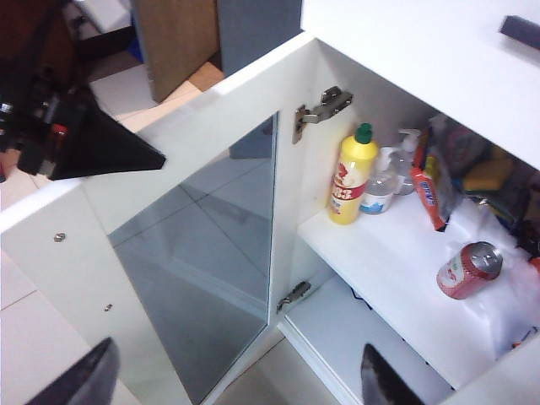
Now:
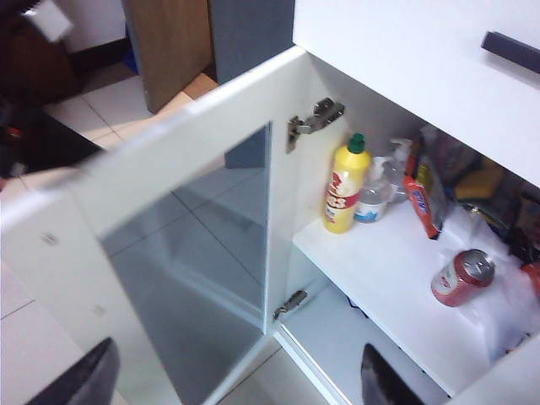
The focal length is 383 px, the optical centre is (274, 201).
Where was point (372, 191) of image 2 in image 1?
[379, 182]
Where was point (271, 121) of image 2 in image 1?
[279, 111]
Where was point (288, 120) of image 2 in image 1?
[295, 109]
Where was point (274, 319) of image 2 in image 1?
[278, 310]
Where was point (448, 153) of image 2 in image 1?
[457, 144]
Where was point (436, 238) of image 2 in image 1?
[443, 230]
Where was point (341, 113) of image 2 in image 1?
[349, 102]
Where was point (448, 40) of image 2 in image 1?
[463, 26]
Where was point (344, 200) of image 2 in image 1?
[350, 191]
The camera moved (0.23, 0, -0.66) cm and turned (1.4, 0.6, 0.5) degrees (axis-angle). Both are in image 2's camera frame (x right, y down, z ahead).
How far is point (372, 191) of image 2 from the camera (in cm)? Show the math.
Match in image 1: (379, 182)
Lens distortion: small
Corrected for the turn = (379, 182) rotated by (-1.4, -0.6, -0.5) degrees = (374, 191)
Disparity in x = 374 - 372 = 2 px, too small to triangulate
Estimated depth ≈ 74.9 cm
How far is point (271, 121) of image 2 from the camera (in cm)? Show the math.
Match in image 1: (279, 111)
Lens distortion: small
Corrected for the turn = (279, 111) rotated by (-1.4, -0.6, -0.5) degrees = (274, 121)
Disparity in x = 274 - 271 = 3 px, too small to triangulate
Estimated depth ≈ 48.2 cm
